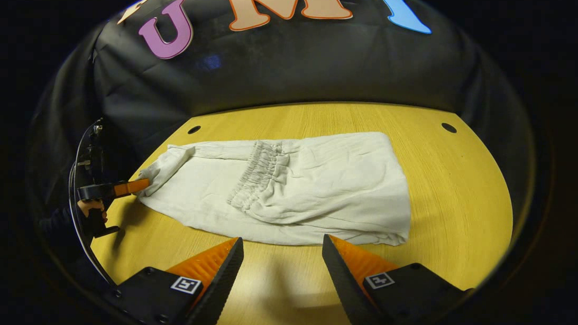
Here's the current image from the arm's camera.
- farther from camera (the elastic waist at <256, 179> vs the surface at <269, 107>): The surface at <269, 107>.
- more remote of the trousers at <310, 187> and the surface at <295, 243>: The trousers at <310, 187>.
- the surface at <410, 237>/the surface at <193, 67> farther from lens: The surface at <193, 67>.
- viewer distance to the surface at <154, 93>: 19in.
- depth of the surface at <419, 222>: 7in.
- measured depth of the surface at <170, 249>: 8in.
